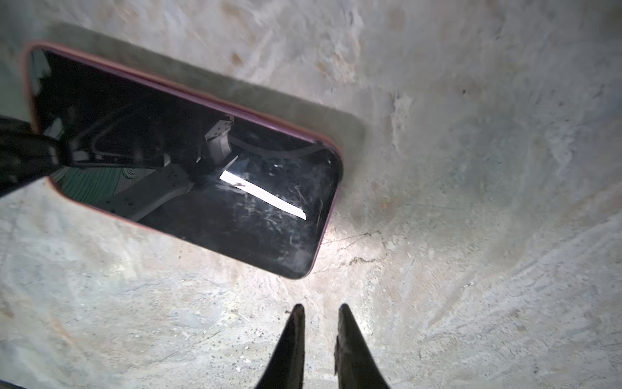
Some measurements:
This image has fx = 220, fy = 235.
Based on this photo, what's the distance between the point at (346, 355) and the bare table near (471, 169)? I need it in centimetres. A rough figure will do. About 10 centimetres.
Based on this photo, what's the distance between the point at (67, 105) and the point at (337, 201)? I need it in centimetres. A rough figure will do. About 13 centimetres.
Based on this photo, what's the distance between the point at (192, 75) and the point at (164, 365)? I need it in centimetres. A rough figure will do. About 21 centimetres.
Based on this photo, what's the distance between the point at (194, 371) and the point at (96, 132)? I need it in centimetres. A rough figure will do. About 18 centimetres.
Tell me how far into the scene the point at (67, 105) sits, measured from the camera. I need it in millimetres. About 101 millimetres.
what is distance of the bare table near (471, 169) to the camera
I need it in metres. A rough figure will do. About 0.11 metres.
